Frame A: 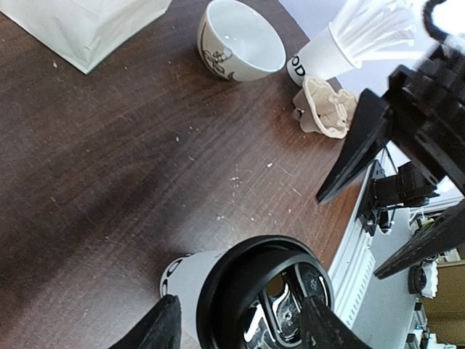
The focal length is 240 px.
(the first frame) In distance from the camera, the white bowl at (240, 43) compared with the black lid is farther.
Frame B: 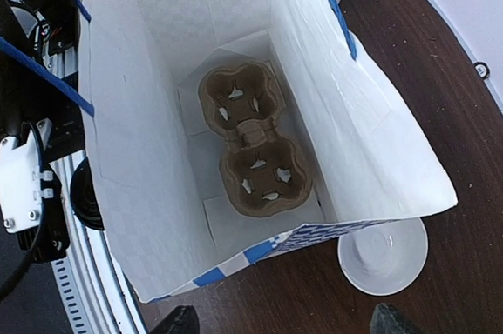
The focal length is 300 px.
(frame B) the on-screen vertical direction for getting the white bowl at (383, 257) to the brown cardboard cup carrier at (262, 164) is up
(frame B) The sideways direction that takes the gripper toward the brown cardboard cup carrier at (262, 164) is left.
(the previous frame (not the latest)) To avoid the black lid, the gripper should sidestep left.
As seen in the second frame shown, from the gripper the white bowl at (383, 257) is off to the right.
